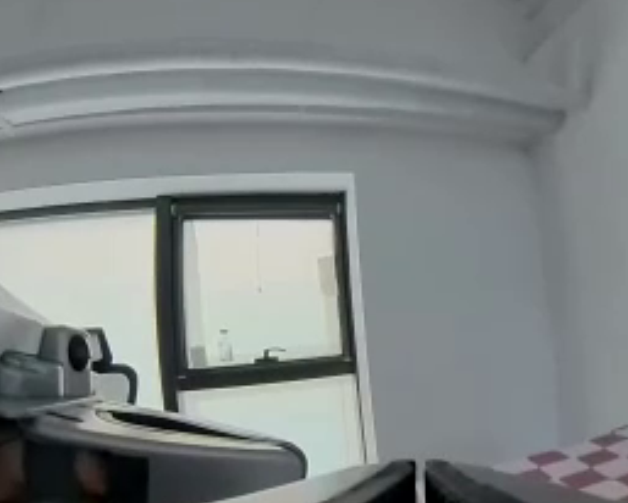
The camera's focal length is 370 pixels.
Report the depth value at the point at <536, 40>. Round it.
174 cm
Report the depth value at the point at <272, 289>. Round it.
189 cm
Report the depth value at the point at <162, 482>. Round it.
12 cm
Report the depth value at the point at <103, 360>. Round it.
143 cm
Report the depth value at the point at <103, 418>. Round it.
14 cm
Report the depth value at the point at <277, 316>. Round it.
187 cm
